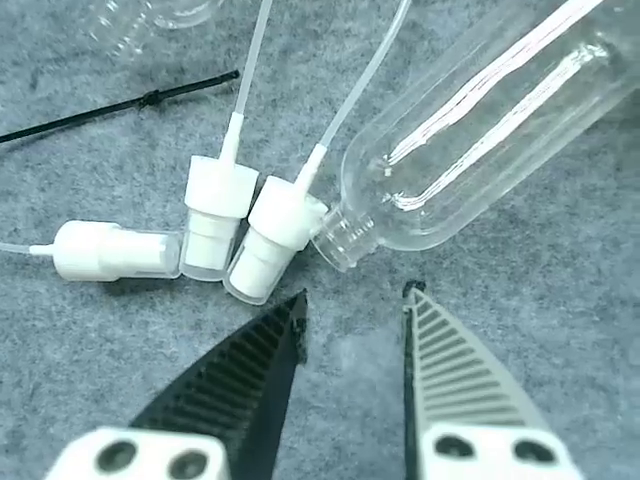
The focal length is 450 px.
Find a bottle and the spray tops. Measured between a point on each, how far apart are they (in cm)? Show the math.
Bottle: pixel (480, 130), depth ≈ 14.8 cm
Spray tops: pixel (215, 214), depth ≈ 14.9 cm
Gap across the image ≈ 9.1 cm
Depth gap = 14.9 - 14.8 = 0.1 cm
Straight-line distance = √(gap across the image² + depth gap²) = √(9.1² + 0.1²) = 9.1 cm
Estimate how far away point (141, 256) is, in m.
0.158
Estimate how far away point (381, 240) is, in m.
0.155
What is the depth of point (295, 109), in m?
0.158
